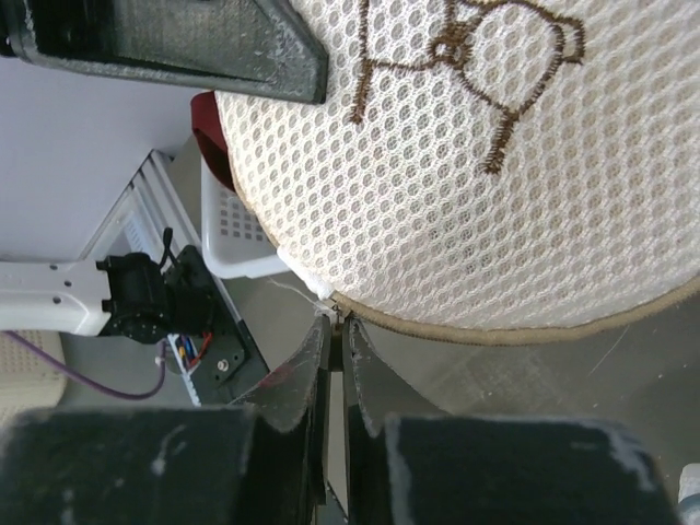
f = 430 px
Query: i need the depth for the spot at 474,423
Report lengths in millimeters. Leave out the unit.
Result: 33
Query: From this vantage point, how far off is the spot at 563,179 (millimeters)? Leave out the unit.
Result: 109
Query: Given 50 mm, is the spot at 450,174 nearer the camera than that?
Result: No.
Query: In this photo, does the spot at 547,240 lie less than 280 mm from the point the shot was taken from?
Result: Yes.
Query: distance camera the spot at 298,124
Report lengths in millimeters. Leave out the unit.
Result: 121
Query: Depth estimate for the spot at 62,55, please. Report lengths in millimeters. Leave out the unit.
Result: 117
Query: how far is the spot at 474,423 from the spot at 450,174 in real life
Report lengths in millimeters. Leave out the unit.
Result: 90
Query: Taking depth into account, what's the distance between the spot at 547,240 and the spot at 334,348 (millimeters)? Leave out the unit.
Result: 64
